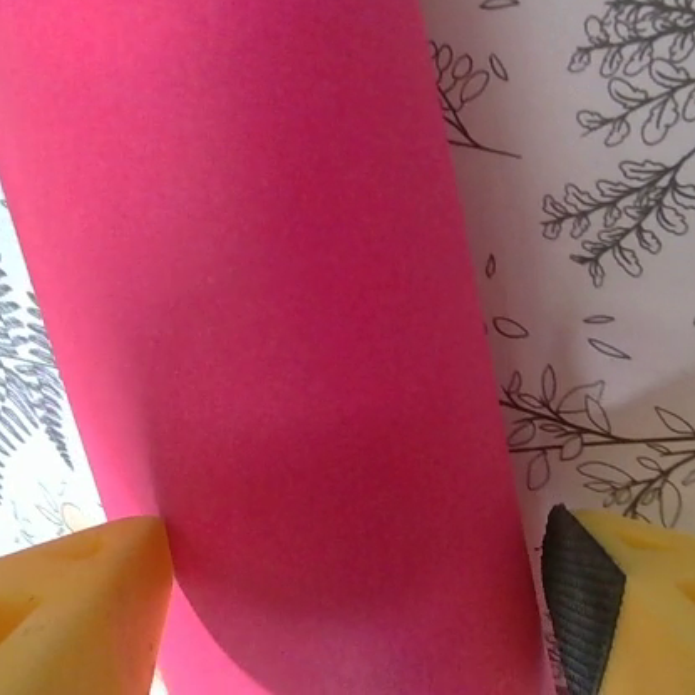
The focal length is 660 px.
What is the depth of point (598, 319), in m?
0.091
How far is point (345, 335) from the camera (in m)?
0.078
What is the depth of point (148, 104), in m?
0.074
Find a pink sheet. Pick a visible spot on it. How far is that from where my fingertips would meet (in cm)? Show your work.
Where the fingertips would meet: at (361, 541), depth ≈ 9.3 cm
Pink sheet: at (201, 67), depth ≈ 7.2 cm
Forward = object depth - fingertip depth = 7.2 - 9.3 = -2.1 cm
Right of the fingertips ≈ -1.8 cm
Down from the fingertips ≈ -6.0 cm
Distance = sqrt(forward^2 + right^2 + down^2) = sqrt((-2.1)^2 + (-1.8)^2 + (-6.0)^2) = 6.6 cm
